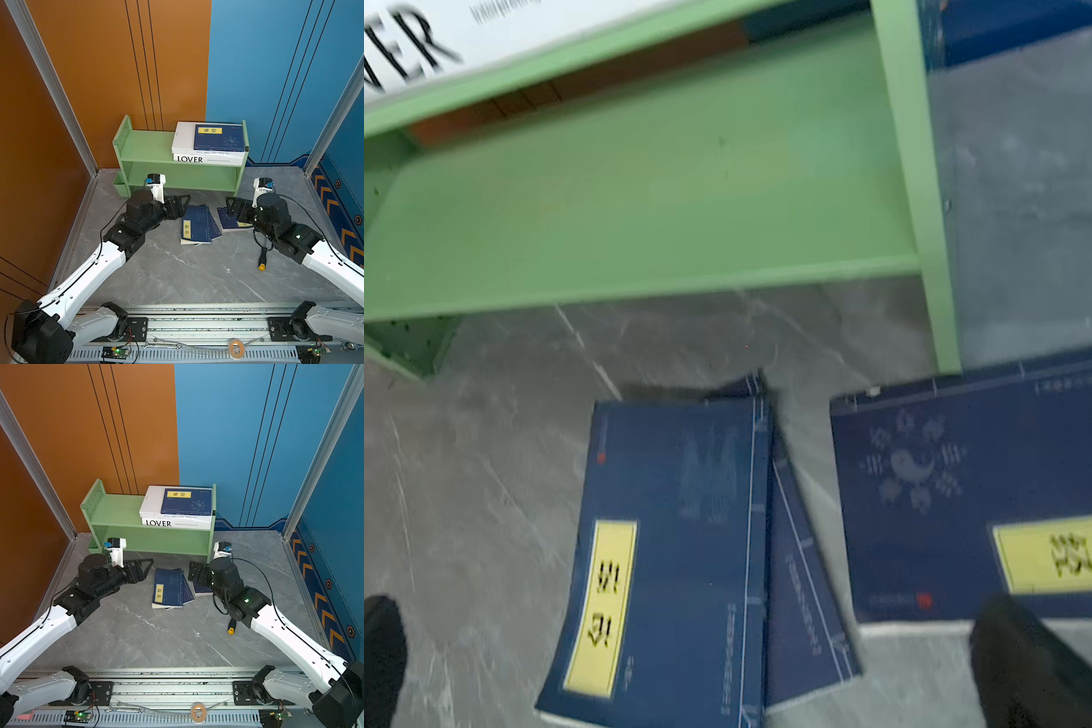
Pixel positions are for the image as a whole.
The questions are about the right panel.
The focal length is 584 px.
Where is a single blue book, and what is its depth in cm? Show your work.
Position in the image: (1059, 474)
Edges: (1047, 354), (1078, 620)
Size in pixels = √((1078 − 1047)² + (620 − 354)²) = 268 px
Real size ≈ 13.2 cm
Distance = focal length × real size / size in pixels = 584 × 13.2 / 268 = 28.8 cm
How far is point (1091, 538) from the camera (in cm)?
28.5
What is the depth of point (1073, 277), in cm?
36.9
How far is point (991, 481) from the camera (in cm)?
31.8
